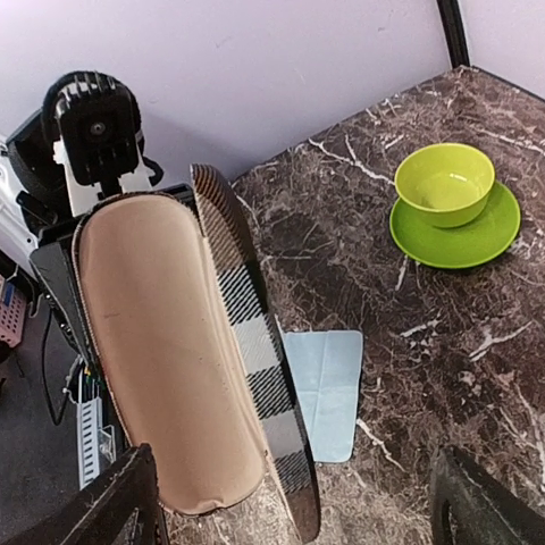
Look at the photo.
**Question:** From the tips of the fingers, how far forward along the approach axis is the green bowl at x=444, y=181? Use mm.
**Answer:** Something like 382 mm.

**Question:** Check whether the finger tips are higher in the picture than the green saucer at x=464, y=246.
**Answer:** No.

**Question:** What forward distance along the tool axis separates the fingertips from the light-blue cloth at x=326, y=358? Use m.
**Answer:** Approximately 0.248 m.

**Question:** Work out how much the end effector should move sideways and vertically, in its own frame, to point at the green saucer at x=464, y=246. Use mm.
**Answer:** Move 185 mm right and 55 mm down.

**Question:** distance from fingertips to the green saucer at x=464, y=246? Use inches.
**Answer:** My estimate: 14.1 in.

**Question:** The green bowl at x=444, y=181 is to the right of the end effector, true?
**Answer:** Yes

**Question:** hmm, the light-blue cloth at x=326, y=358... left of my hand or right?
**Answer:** I'm going with right.

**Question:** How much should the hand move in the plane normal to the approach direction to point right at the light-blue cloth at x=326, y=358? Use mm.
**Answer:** It's 34 mm right and 155 mm down.

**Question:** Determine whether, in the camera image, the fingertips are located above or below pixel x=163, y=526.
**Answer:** The fingertips appear above pixel x=163, y=526 in the camera image.

